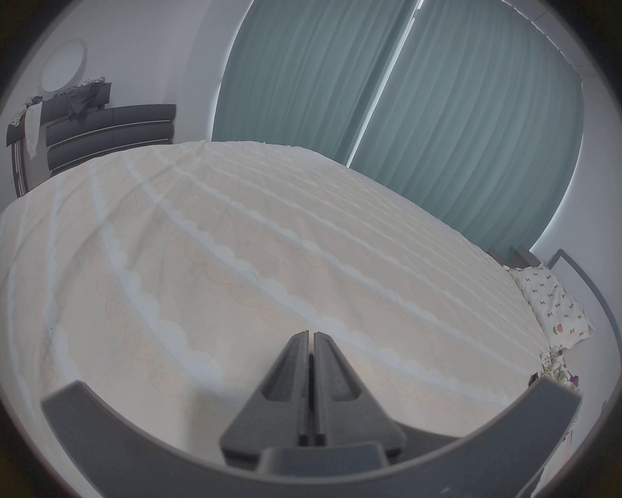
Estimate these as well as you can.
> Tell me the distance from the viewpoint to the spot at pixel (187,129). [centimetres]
123.1 cm, roughly.
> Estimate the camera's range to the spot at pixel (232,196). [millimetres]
The spot at pixel (232,196) sits about 227 mm away.
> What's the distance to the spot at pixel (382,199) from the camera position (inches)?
Somewhere near 21.7 in.
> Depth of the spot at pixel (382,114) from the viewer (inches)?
Depth: 36.5 in.
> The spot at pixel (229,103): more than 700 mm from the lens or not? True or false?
true
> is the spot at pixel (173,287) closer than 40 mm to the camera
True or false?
false
